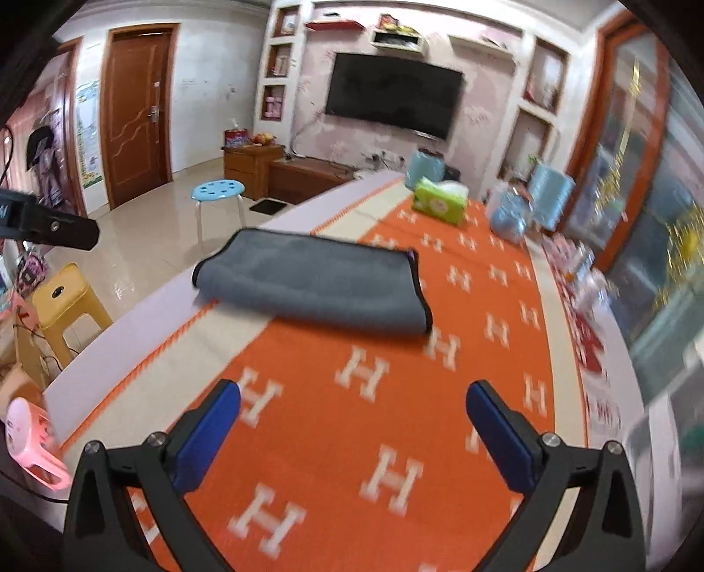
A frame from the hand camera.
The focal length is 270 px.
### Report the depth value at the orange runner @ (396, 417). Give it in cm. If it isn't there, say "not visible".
about 24.3 cm

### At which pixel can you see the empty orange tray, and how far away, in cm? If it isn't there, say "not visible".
not visible

